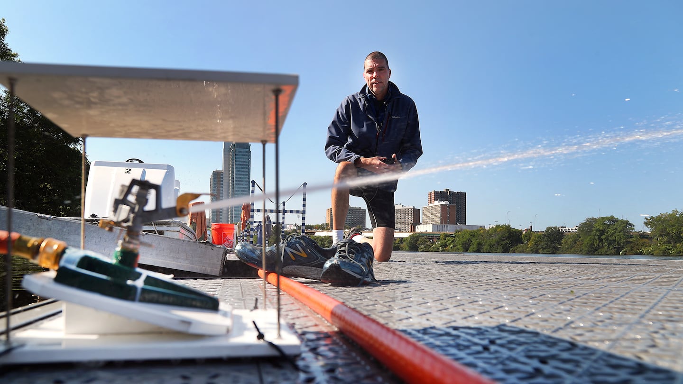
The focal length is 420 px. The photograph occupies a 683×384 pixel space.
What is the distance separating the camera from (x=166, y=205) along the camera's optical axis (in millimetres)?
8195

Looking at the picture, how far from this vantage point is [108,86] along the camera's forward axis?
57.8 inches

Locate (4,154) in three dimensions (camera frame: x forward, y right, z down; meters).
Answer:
(22.03, -17.75, -1.96)

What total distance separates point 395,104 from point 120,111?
11.1 ft

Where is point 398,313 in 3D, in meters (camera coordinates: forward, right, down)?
(2.03, 0.28, 0.59)

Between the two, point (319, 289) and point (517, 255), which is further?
point (517, 255)

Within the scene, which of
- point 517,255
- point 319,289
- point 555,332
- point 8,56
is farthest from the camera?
point 8,56

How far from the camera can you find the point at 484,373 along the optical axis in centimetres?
112

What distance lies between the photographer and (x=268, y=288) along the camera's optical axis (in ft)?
10.8

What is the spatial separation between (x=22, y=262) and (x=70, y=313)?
18.9 meters

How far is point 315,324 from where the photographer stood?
71.8 inches

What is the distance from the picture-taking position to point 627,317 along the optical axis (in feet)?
6.41

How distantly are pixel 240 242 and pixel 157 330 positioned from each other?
3.11 m

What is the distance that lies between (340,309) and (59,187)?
1035 inches

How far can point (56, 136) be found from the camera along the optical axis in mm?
23234

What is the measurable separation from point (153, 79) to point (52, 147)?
87.2ft

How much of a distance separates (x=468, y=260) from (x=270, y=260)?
18.3ft

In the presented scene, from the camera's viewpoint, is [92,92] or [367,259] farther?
[367,259]

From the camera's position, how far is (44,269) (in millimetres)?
9922

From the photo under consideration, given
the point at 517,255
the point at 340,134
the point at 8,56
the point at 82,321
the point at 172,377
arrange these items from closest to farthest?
1. the point at 172,377
2. the point at 82,321
3. the point at 340,134
4. the point at 517,255
5. the point at 8,56

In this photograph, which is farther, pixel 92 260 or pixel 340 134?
pixel 340 134

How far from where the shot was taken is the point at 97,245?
5.34 metres

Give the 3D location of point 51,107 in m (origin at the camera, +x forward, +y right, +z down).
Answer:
(1.70, -1.18, -0.34)
